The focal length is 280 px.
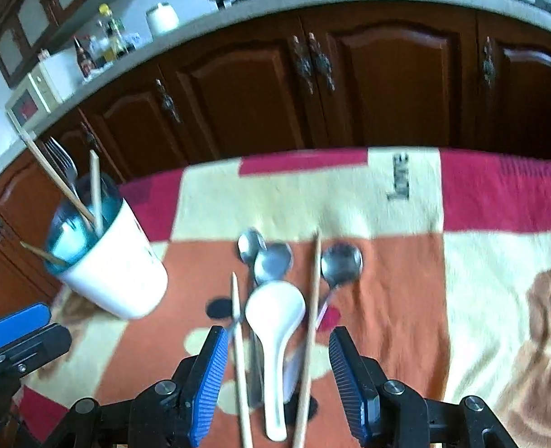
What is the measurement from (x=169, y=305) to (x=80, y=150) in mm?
1011

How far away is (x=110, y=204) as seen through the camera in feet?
0.941

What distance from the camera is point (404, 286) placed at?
9.20 inches

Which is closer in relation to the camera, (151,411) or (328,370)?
(151,411)

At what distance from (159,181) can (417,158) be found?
14.27 inches

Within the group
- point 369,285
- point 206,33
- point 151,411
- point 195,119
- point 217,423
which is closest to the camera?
point 151,411

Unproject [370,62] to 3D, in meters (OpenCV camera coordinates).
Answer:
(0.212, -0.378, 0.537)

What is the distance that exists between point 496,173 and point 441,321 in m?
0.187

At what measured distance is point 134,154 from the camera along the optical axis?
900mm

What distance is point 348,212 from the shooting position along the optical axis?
0.970ft

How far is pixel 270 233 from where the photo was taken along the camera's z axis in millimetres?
325

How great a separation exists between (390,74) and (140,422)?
2.306 feet

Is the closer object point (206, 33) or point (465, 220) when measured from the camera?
point (465, 220)

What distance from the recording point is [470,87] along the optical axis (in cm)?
48.5

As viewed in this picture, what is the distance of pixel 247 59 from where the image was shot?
1.978 feet

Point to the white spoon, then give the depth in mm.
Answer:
[276, 318], 242 mm

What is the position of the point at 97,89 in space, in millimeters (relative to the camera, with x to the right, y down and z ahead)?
(-566, -463, 697)

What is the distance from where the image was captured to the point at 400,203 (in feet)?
0.906
